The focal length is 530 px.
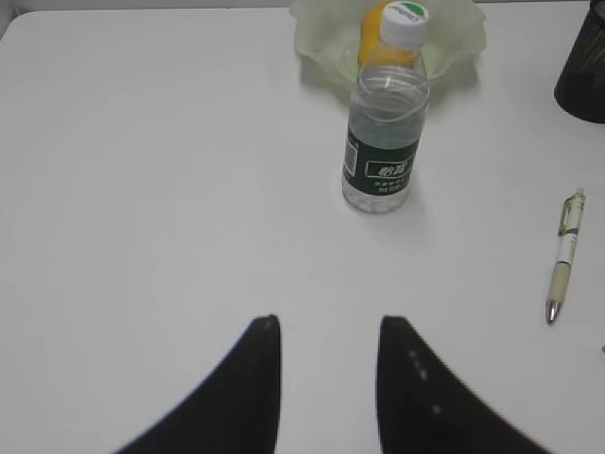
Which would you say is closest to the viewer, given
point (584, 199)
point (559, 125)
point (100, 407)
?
point (100, 407)

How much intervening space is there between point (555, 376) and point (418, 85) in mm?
216

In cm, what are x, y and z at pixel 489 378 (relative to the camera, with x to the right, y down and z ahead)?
(12.4, 10.1, 35.7)

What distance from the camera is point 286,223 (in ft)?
1.457

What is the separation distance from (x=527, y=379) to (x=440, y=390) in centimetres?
30.9

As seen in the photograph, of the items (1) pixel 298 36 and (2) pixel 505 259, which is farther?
(1) pixel 298 36

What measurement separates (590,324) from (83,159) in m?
0.440

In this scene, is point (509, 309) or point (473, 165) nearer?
point (509, 309)

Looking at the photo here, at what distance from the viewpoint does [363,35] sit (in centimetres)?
56.9

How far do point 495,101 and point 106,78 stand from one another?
412 millimetres

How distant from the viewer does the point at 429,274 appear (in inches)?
16.20

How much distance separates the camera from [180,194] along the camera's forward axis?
0.464 metres

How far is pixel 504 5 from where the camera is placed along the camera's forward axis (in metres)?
0.685

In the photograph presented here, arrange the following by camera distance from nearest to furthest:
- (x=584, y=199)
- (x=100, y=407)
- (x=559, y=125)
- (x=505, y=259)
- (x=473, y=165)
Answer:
(x=100, y=407)
(x=505, y=259)
(x=584, y=199)
(x=473, y=165)
(x=559, y=125)

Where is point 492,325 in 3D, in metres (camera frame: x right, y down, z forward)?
(0.136, 0.070, 0.383)

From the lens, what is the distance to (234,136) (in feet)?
1.690

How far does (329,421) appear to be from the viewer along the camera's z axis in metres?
0.339

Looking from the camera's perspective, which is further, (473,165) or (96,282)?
(473,165)

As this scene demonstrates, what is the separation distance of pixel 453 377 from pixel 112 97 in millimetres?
536

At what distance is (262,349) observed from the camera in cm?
10.1

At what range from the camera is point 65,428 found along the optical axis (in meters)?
0.338

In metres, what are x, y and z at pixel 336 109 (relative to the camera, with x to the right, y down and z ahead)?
(0.035, -0.121, 0.544)

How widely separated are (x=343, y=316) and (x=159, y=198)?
0.192 metres
